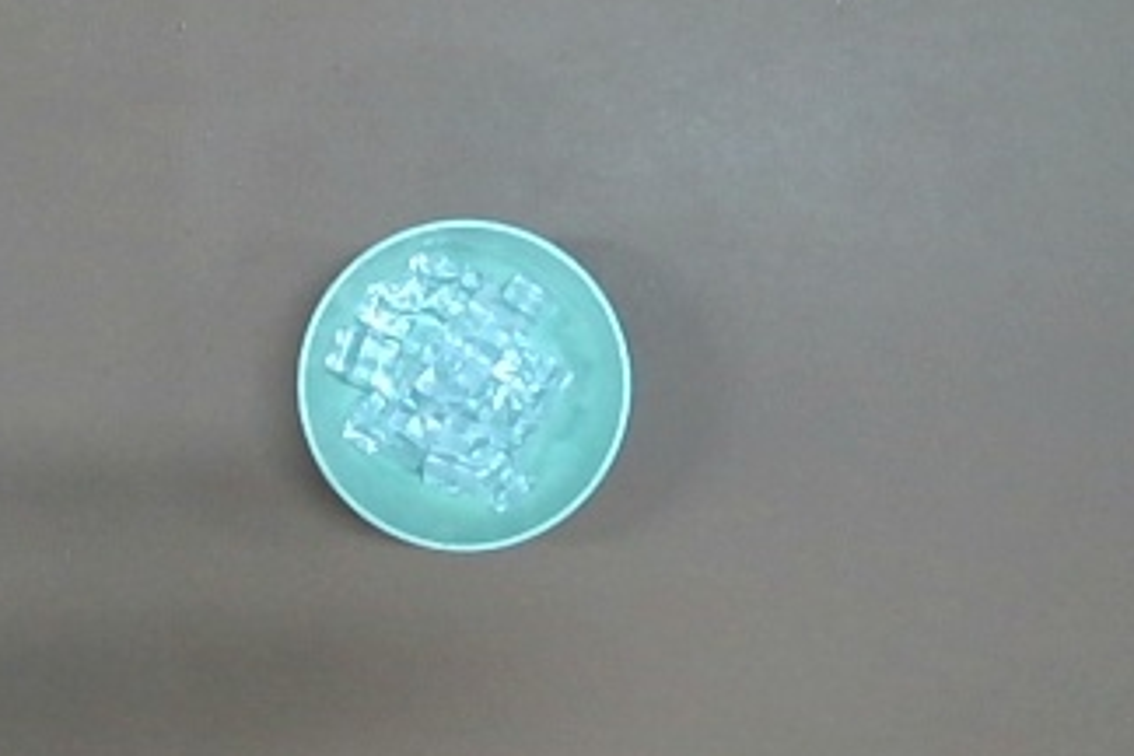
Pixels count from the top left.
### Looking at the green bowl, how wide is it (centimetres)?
13.7 cm

